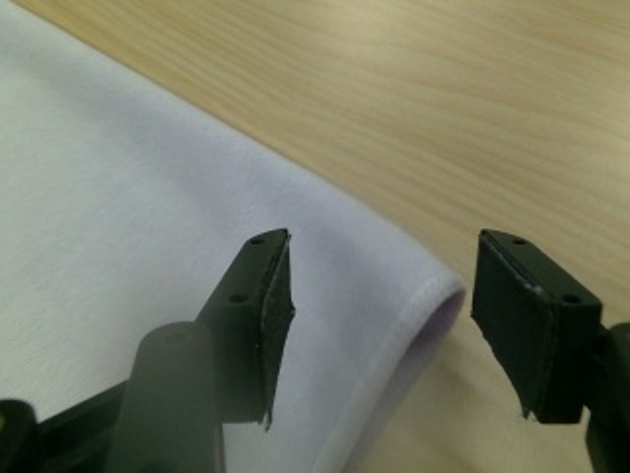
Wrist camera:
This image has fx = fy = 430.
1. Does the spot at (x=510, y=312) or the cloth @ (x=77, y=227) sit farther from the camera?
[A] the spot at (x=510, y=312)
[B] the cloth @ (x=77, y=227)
B
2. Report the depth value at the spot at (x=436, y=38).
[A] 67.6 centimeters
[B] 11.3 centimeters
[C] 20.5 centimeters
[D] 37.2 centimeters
C
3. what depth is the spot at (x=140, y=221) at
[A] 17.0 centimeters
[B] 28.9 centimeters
A
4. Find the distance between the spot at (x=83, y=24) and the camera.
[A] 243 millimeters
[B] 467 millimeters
A
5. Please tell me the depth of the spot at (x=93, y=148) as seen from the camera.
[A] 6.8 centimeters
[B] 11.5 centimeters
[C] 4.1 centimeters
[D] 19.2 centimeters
D
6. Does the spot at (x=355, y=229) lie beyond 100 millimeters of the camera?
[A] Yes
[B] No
A
